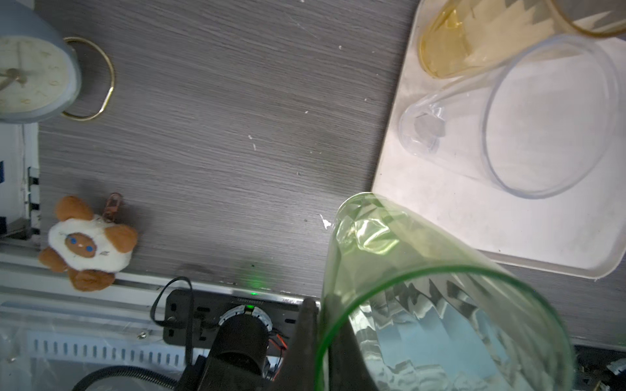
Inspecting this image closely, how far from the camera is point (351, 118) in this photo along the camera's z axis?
24.9 cm

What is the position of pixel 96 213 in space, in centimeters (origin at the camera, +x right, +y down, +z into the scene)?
(-25.2, 2.7, 24.8)

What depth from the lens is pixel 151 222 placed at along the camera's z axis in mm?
255

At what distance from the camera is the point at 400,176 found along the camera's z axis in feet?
0.876

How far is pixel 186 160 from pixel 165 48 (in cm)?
10.7

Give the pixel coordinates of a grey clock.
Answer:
(30, 77)

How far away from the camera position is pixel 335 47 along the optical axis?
0.233 m

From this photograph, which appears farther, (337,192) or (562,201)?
(562,201)

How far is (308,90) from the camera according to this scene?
0.240m

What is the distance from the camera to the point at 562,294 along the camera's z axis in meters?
0.324

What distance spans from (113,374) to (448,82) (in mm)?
528

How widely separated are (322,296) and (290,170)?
176mm

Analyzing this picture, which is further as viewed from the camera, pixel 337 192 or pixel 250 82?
pixel 337 192

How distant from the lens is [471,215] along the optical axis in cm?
28.4

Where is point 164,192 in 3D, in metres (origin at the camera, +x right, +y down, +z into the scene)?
(-0.176, 0.004, 0.249)

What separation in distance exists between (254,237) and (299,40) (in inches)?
8.37

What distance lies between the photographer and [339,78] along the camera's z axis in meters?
0.240
